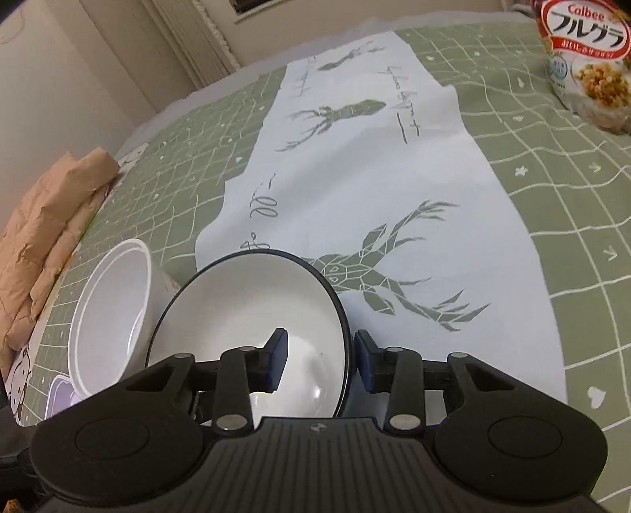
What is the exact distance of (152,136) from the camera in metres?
0.85

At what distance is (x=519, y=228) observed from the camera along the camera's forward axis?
0.603 feet

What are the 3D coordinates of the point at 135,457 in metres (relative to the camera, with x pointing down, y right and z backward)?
(0.035, -0.034, -0.038)

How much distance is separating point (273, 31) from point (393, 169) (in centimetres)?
191.6

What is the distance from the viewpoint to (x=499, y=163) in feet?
0.74

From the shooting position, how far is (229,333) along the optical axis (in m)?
0.18

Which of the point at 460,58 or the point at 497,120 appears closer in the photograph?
the point at 497,120

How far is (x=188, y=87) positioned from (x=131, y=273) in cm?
215.8

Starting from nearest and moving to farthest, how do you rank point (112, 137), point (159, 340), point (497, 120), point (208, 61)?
point (159, 340), point (497, 120), point (112, 137), point (208, 61)

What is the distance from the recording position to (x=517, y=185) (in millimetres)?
204

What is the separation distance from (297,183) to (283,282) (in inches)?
5.92

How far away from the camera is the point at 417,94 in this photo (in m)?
0.35

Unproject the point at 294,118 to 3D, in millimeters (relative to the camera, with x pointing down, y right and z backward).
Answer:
(-236, -39, -428)

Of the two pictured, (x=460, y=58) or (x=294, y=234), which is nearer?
(x=294, y=234)

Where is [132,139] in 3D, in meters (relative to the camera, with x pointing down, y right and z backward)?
(-0.587, -0.870, -1.075)

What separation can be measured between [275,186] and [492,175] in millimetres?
207

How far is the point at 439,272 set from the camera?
0.19 metres

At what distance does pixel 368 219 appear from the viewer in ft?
0.81

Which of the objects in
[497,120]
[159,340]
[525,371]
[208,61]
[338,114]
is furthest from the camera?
[208,61]

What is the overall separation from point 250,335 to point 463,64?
51.5 centimetres

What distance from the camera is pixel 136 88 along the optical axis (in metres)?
1.31

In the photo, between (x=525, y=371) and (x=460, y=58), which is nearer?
(x=525, y=371)

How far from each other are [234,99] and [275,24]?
1372mm
